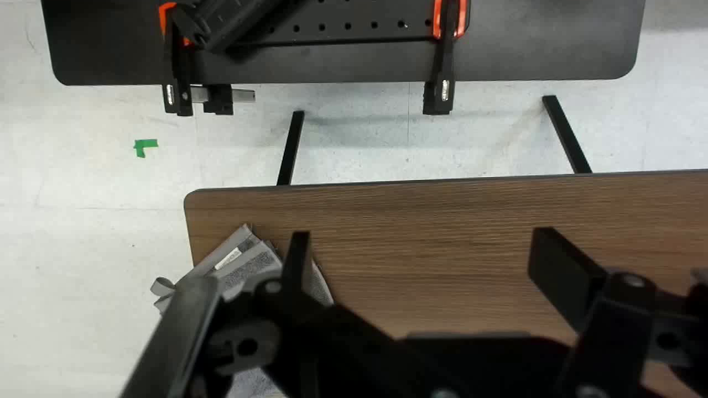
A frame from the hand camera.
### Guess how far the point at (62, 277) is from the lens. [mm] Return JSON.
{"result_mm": 1224}

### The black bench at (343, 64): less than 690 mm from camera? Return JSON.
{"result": true}

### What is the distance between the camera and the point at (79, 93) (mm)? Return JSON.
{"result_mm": 1083}

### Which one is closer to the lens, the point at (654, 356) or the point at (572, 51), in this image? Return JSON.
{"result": "point at (654, 356)"}

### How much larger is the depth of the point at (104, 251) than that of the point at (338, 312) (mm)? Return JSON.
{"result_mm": 1093}

